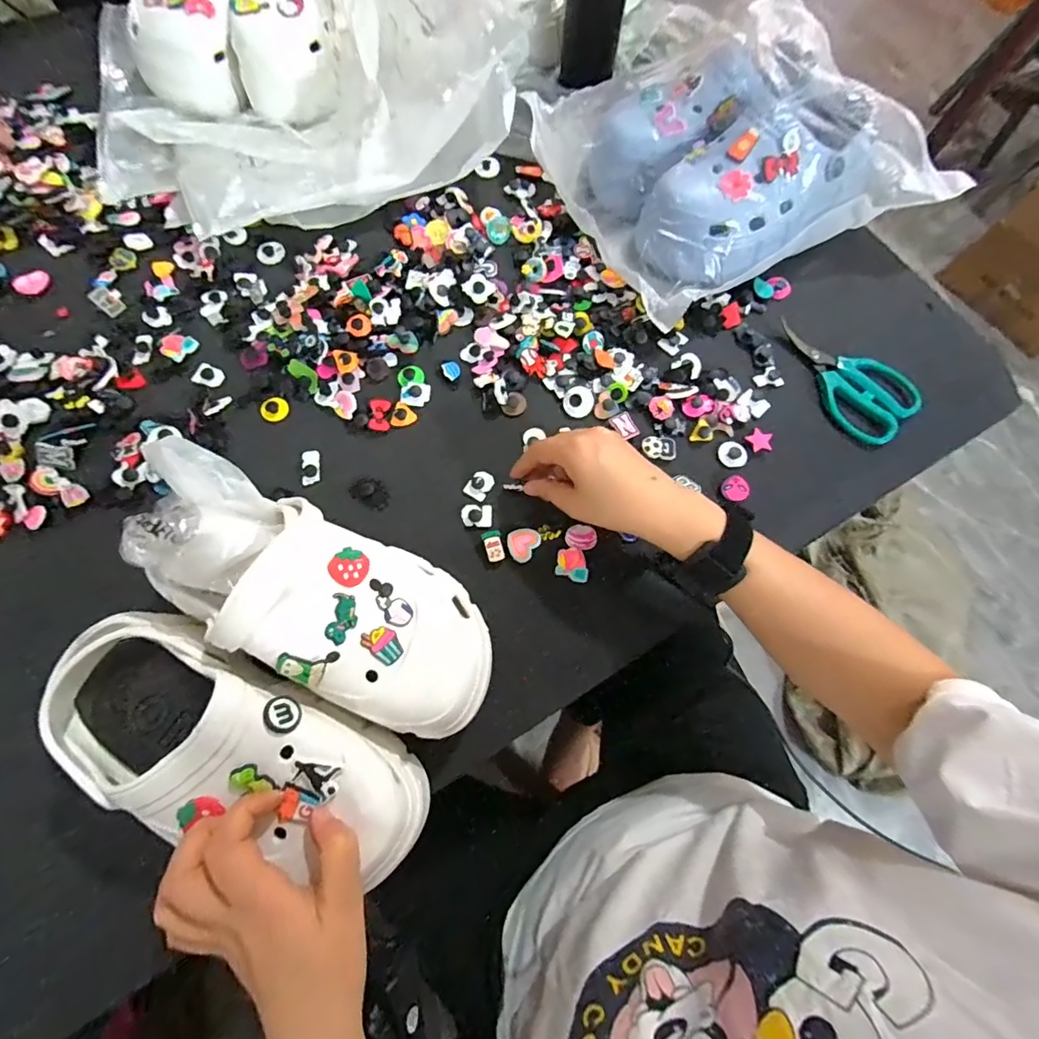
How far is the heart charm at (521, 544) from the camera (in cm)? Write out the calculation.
Endpoints: (524, 528), (524, 563)
Actual size ≈ 3.0 cm
Apparent size = 563 - 528 = 35 px
Focal length ≈ 490 px
Distance = focal length * actual size / apparent size = 490 * 3.0 / 35 = 42.0 cm
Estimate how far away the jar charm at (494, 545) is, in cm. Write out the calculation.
Endpoints: (489, 530), (498, 563)
Actual size ≈ 2.9 cm
Apparent size = sqrt((498 - 489)^2 + (563 - 530)^2) = 34 px
Distance = focal length * actual size / apparent size = 490 * 2.9 / 34 = 41.8 cm
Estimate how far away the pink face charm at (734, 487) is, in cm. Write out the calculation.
Endpoints: (718, 489), (750, 489)
Actual size ≈ 2.8 cm
Apparent size = 750 - 718 = 32 px
Distance = focal length * actual size / apparent size = 490 * 2.8 / 32 = 42.9 cm
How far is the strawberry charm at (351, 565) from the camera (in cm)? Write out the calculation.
Endpoints: (327, 567), (369, 567)
Actual size ≈ 2.8 cm
Apparent size = 369 - 327 = 42 px
Distance = focal length * actual size / apparent size = 490 * 2.8 / 42 = 32.7 cm
